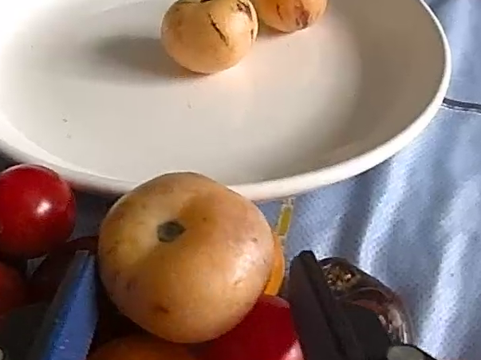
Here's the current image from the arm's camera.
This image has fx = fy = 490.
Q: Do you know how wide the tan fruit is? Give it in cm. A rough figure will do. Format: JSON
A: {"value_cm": 4}
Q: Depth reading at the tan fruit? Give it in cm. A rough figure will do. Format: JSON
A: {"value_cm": 11}
